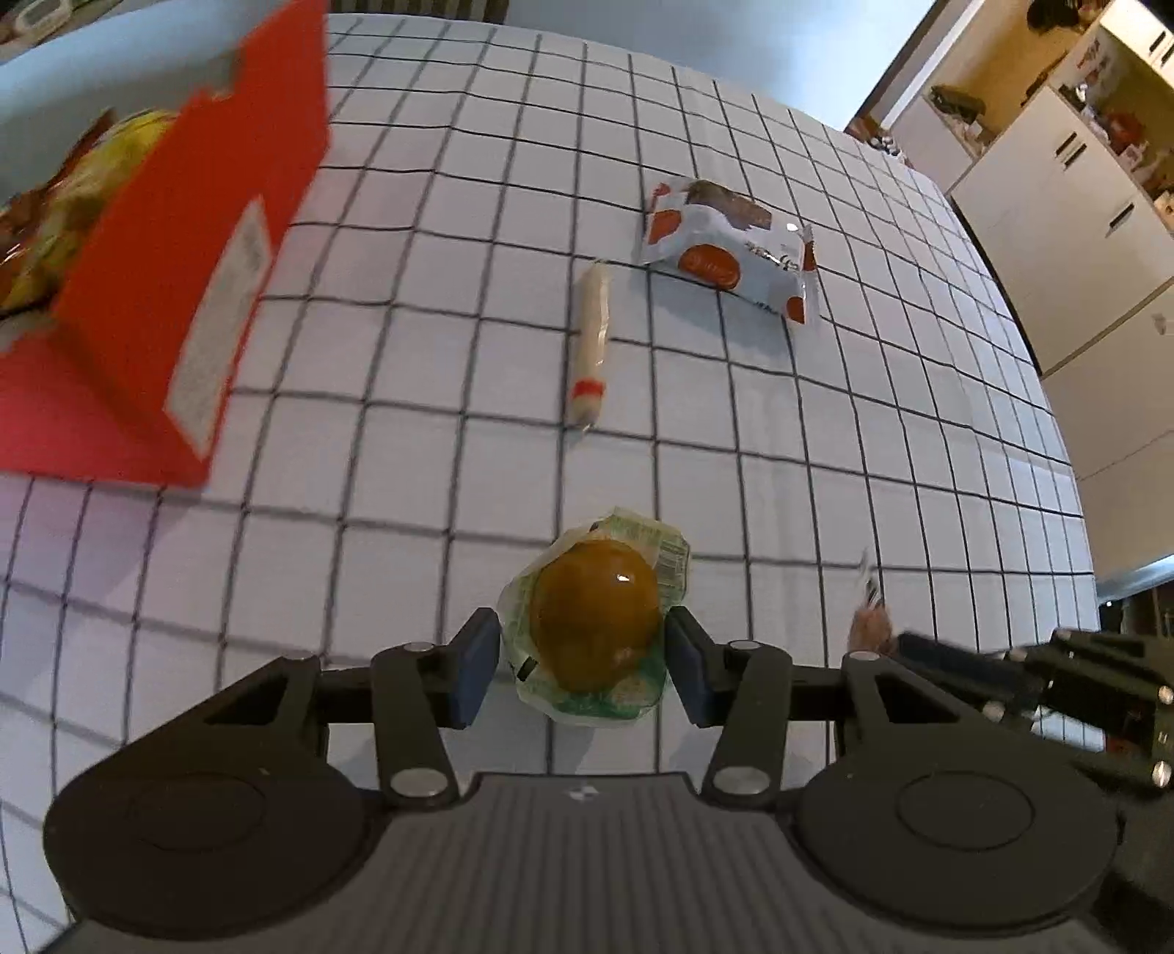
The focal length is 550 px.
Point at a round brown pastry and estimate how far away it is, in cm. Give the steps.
Location: (593, 604)
Endpoints: (539, 656), (652, 571)
Size in pixels = sqrt((652 - 539)^2 + (656 - 571)^2) = 141 px
Physical size: about 3.6 cm
Depth = focal length * physical size / size in pixels = 550 * 3.6 / 141 = 14.0 cm
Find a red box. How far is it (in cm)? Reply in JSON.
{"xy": [213, 157], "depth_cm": 12.0}
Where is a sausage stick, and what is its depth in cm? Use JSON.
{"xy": [588, 385], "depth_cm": 20.5}
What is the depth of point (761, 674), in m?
0.086
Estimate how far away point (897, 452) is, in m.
0.253
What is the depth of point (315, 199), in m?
0.218
